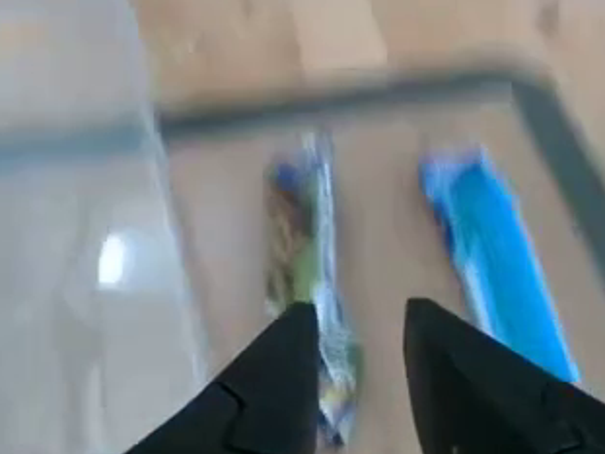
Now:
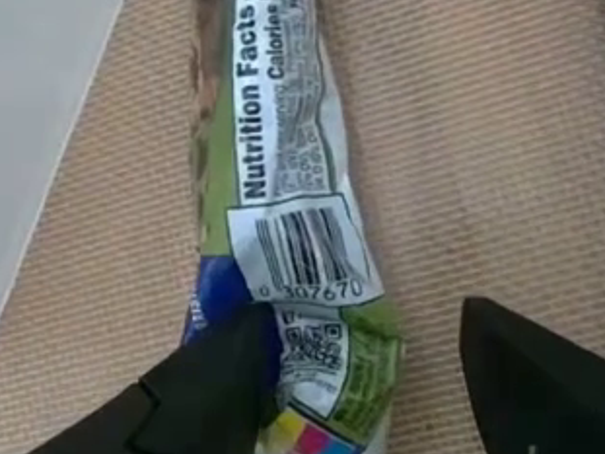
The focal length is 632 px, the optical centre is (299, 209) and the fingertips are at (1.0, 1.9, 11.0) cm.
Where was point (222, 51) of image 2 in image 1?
[312, 226]
